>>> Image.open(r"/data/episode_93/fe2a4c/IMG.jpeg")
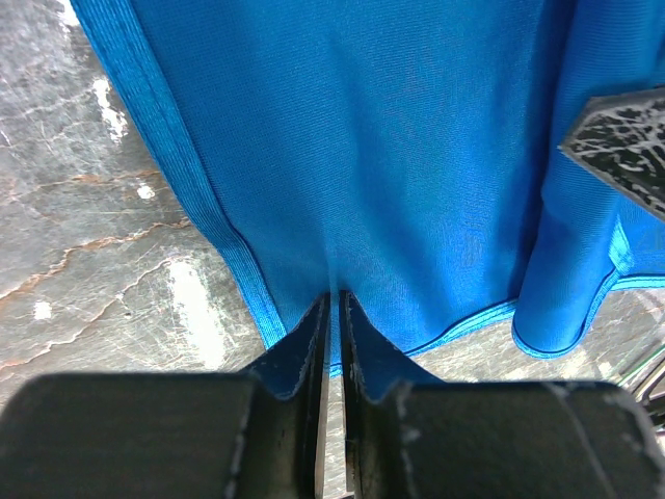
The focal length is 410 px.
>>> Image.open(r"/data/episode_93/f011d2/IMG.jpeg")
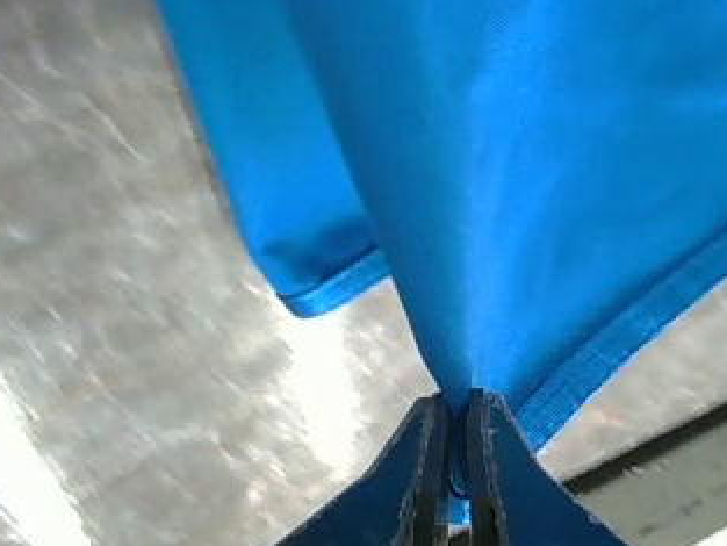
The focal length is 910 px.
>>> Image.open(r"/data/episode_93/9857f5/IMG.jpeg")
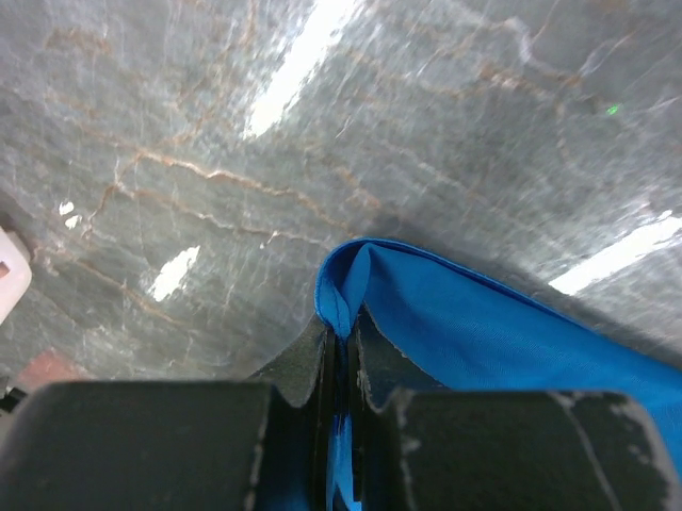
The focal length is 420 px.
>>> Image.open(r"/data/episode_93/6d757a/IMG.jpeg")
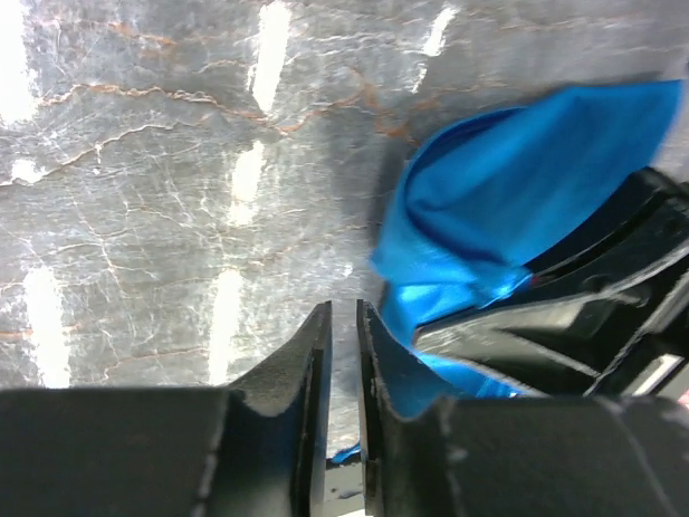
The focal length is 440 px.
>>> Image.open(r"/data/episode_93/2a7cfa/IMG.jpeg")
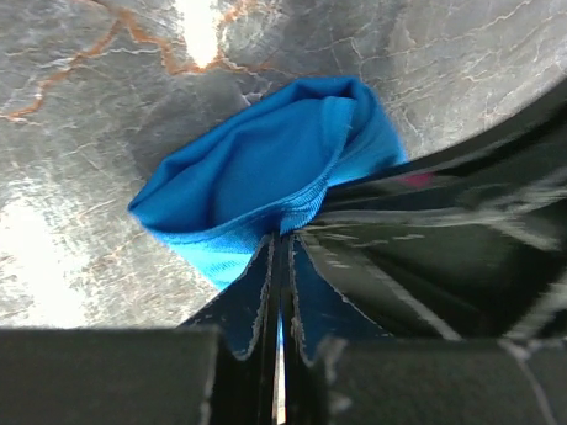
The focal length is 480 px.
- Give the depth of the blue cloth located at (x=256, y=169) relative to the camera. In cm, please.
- 14 cm.
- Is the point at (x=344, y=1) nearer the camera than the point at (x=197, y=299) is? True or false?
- True.
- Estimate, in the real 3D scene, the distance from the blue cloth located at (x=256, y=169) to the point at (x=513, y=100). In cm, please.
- 13 cm.
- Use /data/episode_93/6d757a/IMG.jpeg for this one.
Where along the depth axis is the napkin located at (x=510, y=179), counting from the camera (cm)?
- 22 cm.
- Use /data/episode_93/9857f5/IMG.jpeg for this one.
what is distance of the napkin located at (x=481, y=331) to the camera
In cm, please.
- 16 cm.
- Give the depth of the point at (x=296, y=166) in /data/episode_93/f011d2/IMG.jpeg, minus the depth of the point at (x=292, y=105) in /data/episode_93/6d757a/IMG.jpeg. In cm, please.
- 6 cm.
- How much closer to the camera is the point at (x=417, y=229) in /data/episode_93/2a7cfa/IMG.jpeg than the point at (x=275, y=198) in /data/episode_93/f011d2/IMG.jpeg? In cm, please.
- 11 cm.
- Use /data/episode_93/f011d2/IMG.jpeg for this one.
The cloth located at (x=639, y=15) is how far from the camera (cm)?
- 21 cm.
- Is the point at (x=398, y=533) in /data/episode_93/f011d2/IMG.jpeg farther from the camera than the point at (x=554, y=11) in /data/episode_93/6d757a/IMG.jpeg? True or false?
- False.
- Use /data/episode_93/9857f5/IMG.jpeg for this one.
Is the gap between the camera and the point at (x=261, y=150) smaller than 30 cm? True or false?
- True.
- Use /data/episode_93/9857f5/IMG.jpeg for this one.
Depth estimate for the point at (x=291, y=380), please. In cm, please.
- 8 cm.
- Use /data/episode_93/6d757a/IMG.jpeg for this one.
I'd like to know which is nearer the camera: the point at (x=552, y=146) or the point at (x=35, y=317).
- The point at (x=35, y=317).
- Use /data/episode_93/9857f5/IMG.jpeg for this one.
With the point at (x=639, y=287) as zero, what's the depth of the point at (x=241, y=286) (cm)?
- 5 cm.
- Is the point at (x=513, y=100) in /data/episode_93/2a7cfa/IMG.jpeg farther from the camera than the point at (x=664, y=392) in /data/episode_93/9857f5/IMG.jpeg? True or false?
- True.
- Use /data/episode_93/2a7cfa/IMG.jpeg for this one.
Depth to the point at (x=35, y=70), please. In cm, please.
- 11 cm.
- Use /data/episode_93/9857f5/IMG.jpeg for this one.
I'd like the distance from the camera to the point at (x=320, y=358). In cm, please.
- 9 cm.
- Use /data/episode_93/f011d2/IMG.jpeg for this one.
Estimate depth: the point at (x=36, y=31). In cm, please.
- 19 cm.
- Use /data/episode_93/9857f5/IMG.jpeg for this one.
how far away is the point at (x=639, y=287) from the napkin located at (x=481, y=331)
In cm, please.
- 6 cm.
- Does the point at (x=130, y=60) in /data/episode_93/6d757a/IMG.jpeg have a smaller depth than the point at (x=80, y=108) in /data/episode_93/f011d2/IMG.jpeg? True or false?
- True.
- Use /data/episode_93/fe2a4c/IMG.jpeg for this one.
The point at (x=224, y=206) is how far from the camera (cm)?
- 11 cm.
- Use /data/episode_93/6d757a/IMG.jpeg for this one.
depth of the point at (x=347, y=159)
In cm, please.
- 19 cm.
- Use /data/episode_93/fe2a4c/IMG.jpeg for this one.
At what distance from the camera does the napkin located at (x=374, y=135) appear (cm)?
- 11 cm.
